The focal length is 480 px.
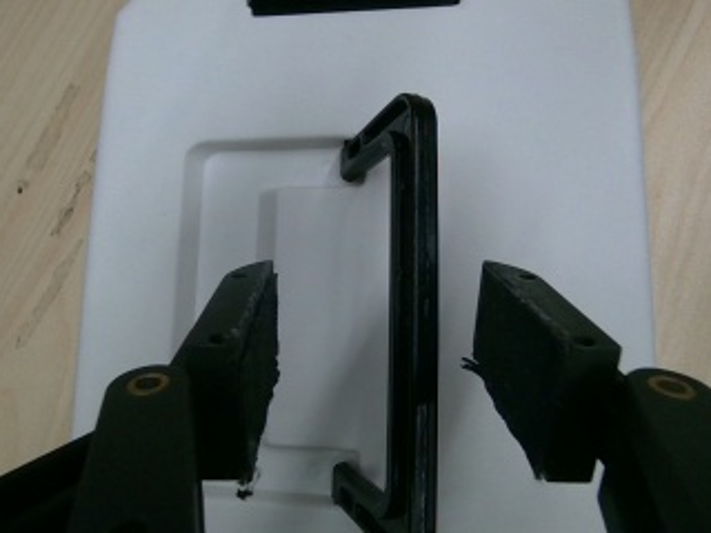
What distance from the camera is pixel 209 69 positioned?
163mm

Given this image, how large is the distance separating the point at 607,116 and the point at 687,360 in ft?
0.283

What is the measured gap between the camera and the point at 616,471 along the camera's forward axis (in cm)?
6.9

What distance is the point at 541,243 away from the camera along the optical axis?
0.148m

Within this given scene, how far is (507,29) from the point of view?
6.27 inches

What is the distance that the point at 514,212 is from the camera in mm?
152

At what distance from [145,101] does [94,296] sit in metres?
0.069

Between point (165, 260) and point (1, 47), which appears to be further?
point (1, 47)

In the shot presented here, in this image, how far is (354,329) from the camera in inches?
5.87

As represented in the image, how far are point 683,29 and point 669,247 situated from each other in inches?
3.16

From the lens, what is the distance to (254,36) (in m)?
0.164

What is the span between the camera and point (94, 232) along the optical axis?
0.159m

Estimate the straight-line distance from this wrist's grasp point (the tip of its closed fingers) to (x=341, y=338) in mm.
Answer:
39

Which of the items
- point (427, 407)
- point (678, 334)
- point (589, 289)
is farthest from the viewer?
point (678, 334)

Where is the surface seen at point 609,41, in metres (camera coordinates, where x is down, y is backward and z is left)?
(-0.072, -0.156, -0.081)

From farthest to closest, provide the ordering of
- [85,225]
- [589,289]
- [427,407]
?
[85,225] > [589,289] > [427,407]

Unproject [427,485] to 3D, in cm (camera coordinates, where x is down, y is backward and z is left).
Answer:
(4.5, -10.0, -1.5)

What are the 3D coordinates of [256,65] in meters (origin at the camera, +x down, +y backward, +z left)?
(-0.068, -0.162, 0.034)

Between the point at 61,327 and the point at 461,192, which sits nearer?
the point at 461,192

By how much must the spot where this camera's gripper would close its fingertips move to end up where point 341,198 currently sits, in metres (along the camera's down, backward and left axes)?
(-0.029, -0.042, 0.010)

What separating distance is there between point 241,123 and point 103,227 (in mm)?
58

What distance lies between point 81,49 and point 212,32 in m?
0.075

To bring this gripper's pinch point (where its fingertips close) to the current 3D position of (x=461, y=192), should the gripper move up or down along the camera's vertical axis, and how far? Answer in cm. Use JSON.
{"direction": "up", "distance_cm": 3.1}

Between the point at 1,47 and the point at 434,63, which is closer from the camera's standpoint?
the point at 434,63

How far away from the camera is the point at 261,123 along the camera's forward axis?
0.523ft

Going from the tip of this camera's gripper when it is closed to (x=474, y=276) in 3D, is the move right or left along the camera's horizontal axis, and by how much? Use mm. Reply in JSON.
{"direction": "right", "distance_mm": 30}
